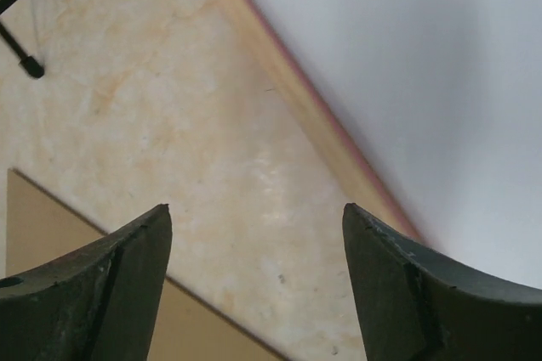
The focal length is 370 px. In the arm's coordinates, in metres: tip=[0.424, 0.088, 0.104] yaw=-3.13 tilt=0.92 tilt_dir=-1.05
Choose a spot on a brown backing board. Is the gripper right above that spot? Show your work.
Brown backing board: at (362, 186)
Where the gripper would land: (336, 181)
Error right in the picture ~ 0.019 m
Error up in the picture ~ 0.001 m
Picture right, in the arm's axes = (cos(yaw), sin(yaw)) = (cos(-3.13), sin(-3.13)) = (-1.000, -0.012)
Picture up, in the arm's axes = (-sin(yaw), cos(yaw)) = (0.012, -1.000)
Move = error right * picture right + error up * picture up = 0.019 * (-1.000, -0.012) + 0.001 * (0.012, -1.000) = (-0.019, -0.001) m
New position = tip + move = (0.424, 0.088) + (-0.019, -0.001) = (0.405, 0.087) m
Length of the move = sqrt((-0.019)**2 + (-0.001)**2) = 0.019 m
Lined up (within 0.02 m)? 0.019 < 0.02, so yes
